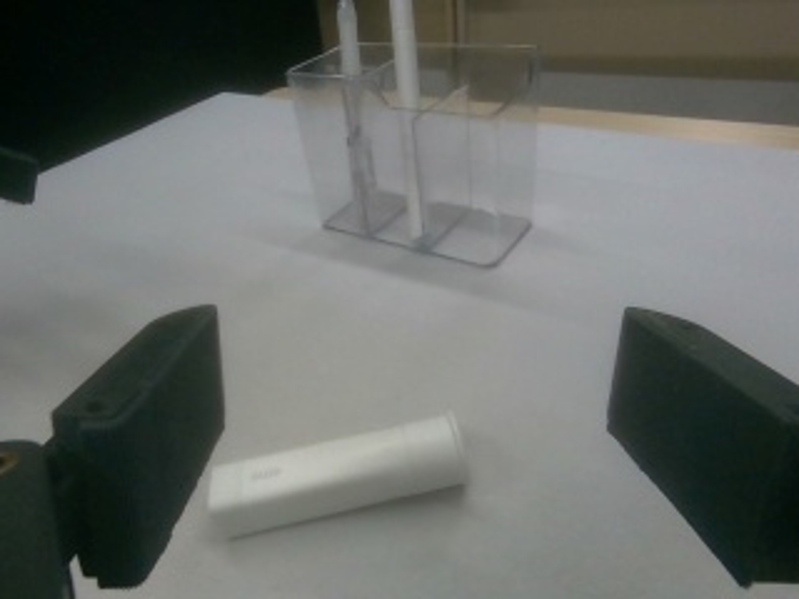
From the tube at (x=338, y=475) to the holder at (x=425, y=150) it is 0.17 metres.
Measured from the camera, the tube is 0.18 metres away.
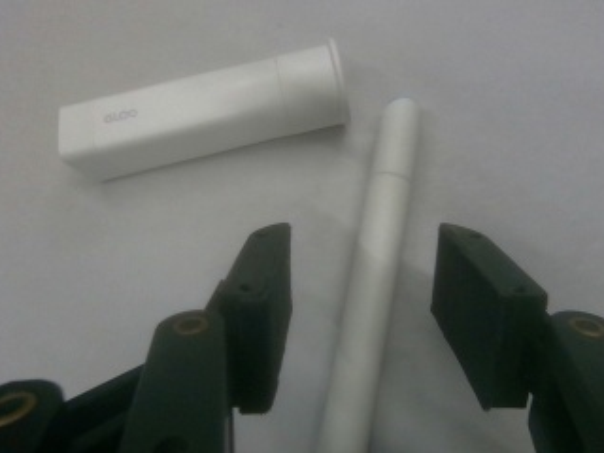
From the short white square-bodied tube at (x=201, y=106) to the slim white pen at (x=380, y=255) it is 0.07 metres.
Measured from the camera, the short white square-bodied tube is 0.12 metres away.
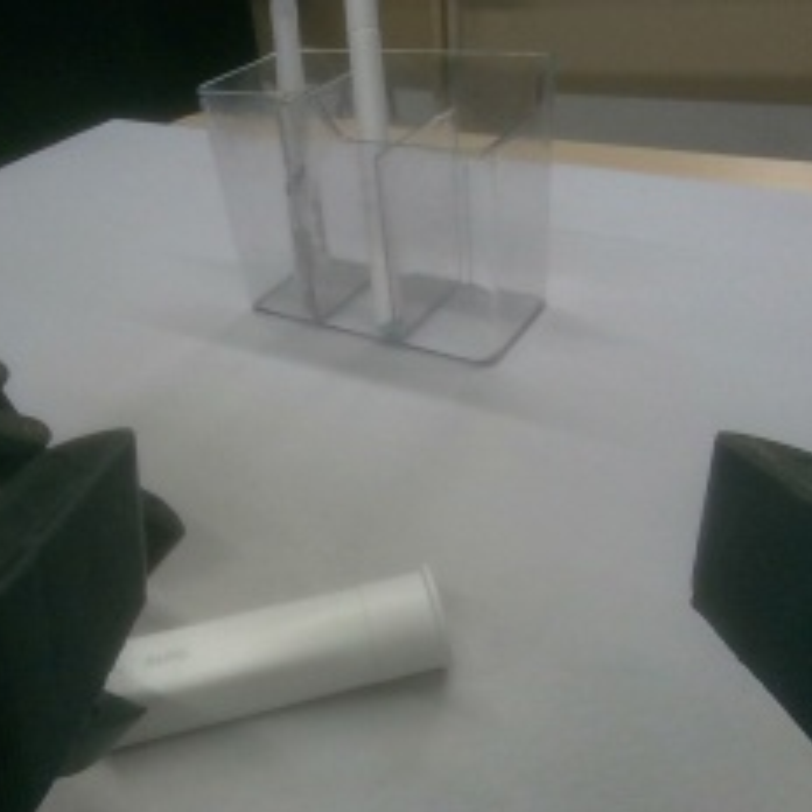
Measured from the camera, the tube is 0.18 metres away.
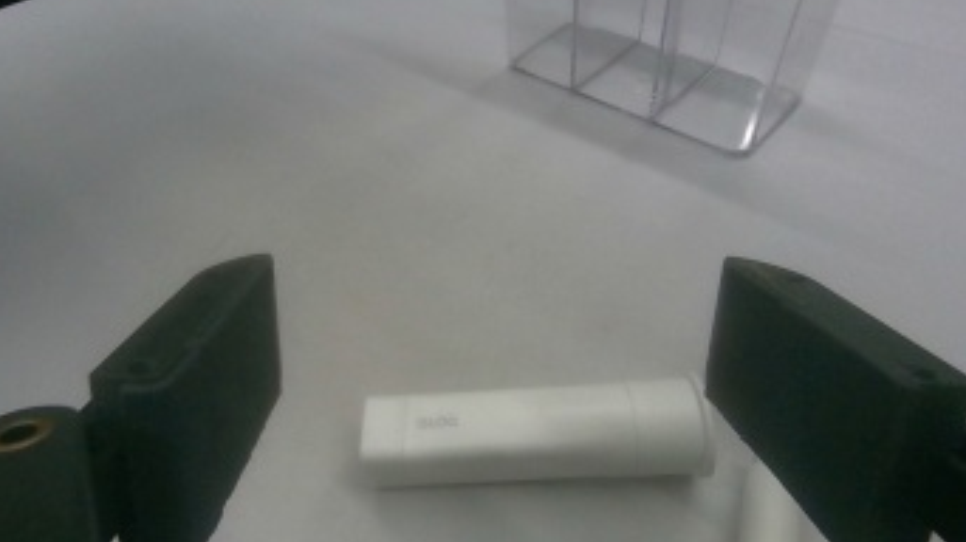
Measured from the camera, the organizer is 0.22 metres away.
